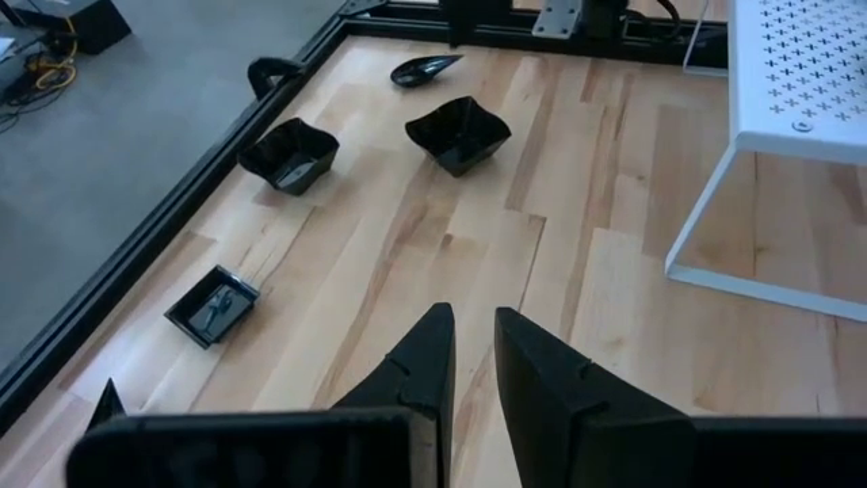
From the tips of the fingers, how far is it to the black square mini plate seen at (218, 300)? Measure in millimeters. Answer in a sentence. The gap between the jaw tips and the black square mini plate seen at (218, 300) is about 355 mm.
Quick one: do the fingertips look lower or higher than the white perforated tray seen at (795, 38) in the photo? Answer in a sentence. In the photo, the fingertips appear lower than the white perforated tray seen at (795, 38).
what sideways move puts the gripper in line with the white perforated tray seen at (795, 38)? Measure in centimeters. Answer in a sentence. Measured sideways from the fingers, the position of the white perforated tray seen at (795, 38) is 22.9 cm to the right.
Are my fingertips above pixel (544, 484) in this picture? Yes.
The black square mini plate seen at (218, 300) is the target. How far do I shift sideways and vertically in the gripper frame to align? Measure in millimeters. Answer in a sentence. The sideways and vertical offset from the gripper's axis to the black square mini plate seen at (218, 300) is 209 mm to the left and 124 mm down.
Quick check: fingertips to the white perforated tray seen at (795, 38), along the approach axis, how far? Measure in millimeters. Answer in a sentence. Measured along the approach axis, the fingertips are short of the white perforated tray seen at (795, 38) by 226 mm.
